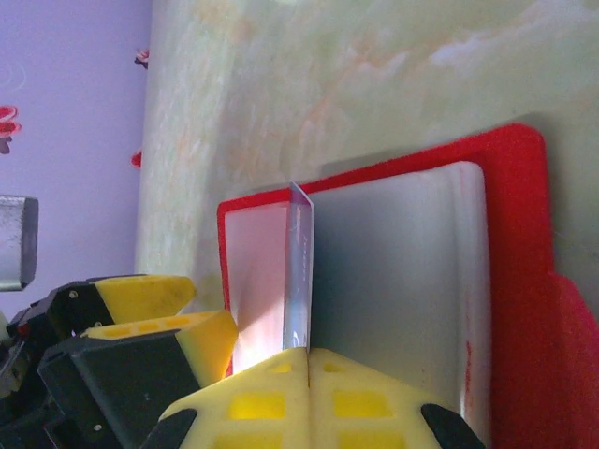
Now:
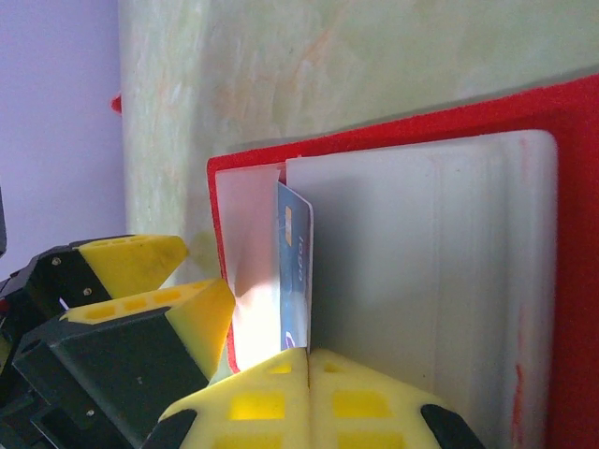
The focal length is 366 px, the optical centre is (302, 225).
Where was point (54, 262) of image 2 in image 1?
[71, 295]
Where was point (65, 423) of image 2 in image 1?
[72, 434]
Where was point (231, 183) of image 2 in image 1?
[239, 223]
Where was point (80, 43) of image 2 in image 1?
[110, 106]
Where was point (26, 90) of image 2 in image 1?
[57, 144]
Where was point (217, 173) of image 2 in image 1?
[227, 214]
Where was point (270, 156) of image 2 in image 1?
[276, 197]
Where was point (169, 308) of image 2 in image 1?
[179, 330]
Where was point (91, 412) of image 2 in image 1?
[98, 427]
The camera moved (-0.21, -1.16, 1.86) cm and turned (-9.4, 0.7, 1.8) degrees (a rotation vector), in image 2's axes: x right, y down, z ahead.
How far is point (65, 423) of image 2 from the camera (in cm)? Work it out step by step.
Same point in image 1: (72, 434)
Lens distortion: small
Corrected for the turn = (72, 434) rotated by (9.4, -0.7, -1.8) degrees = (89, 368)
Parallax in y = 368 - 423 = -55 px
Pixels from centre = 368 - 225 = 143 px
Depth = (focal length * move down - pixels from centre * move ahead) / parallax = (366 * (-1.16) - 143 * 1.86) / (-55) = (-424.56 - 265.98) / (-55) = -690.54 / (-55) = 12.6 cm
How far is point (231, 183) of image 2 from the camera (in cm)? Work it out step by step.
Same point in image 1: (239, 223)
Lens distortion: small
Corrected for the turn = (239, 223) rotated by (9.4, -0.7, -1.8) degrees = (232, 164)
Parallax in y = 164 - 183 = -19 px
Pixels from centre = 164 - 225 = -61 px
Depth = (focal length * move down - pixels from centre * move ahead) / parallax = (366 * (-1.16) - (-61) * 1.86) / (-19) = (-424.56 - (-113.46)) / (-19) = -311.1 / (-19) = 16.4 cm
